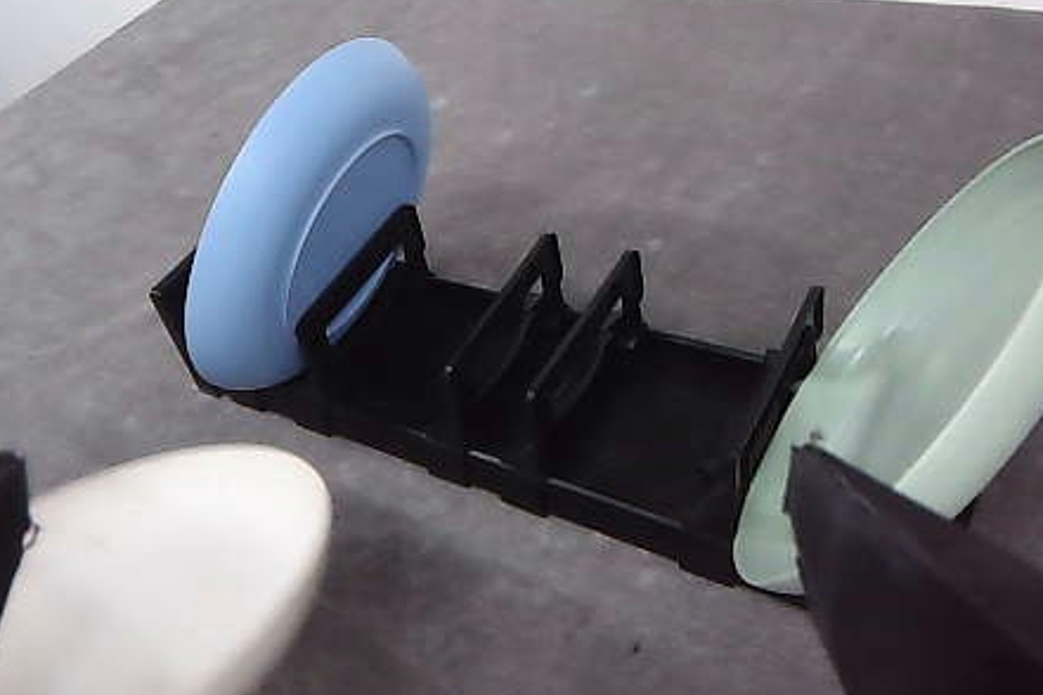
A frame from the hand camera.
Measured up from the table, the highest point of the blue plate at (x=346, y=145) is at 18.6 centimeters.
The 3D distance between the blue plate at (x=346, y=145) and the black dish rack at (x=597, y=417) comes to 18.4 centimeters.
